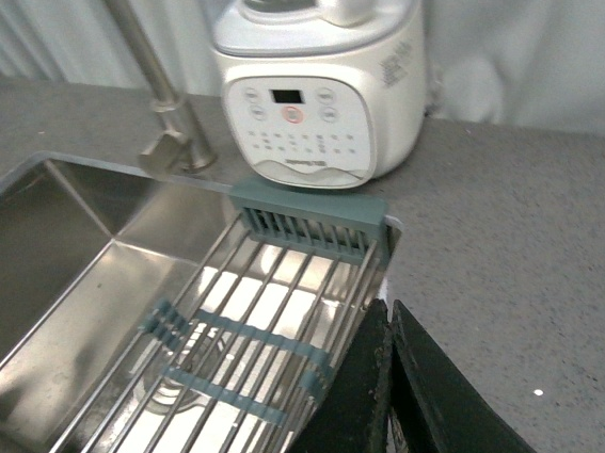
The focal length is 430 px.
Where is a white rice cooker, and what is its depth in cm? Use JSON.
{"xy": [316, 92], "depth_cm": 36.9}
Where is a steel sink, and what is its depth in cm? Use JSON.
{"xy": [65, 252], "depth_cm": 69.5}
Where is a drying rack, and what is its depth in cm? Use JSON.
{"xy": [267, 326], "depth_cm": 47.1}
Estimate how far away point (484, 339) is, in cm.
33.8
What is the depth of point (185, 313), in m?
0.491
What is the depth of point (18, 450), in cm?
50.8
